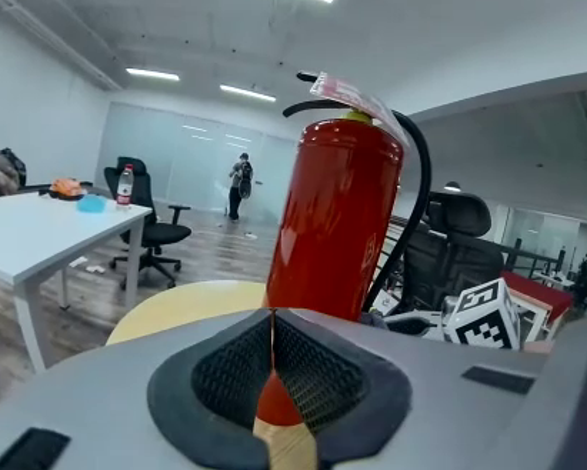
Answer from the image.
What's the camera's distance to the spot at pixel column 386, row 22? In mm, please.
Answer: The estimated depth of the spot at pixel column 386, row 22 from the camera is 2119 mm.
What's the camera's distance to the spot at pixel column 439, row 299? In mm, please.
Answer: The estimated depth of the spot at pixel column 439, row 299 from the camera is 859 mm.
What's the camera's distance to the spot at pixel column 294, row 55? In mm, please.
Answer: The estimated depth of the spot at pixel column 294, row 55 from the camera is 3537 mm.
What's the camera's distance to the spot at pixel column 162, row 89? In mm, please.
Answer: The estimated depth of the spot at pixel column 162, row 89 from the camera is 4289 mm.
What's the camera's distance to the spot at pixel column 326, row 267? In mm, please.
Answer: The estimated depth of the spot at pixel column 326, row 267 from the camera is 238 mm.
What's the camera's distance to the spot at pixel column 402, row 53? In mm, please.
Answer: The estimated depth of the spot at pixel column 402, row 53 from the camera is 2157 mm.
